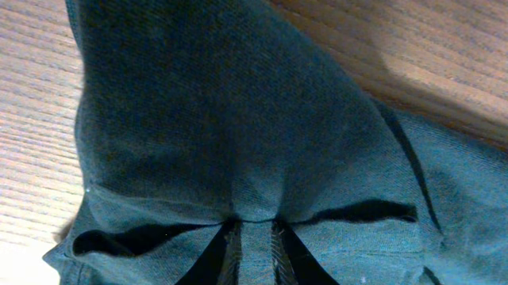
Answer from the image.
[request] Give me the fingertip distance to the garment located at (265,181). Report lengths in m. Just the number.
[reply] 0.021
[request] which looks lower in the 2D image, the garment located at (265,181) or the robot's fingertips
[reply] the robot's fingertips
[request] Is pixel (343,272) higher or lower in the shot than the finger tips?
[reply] lower
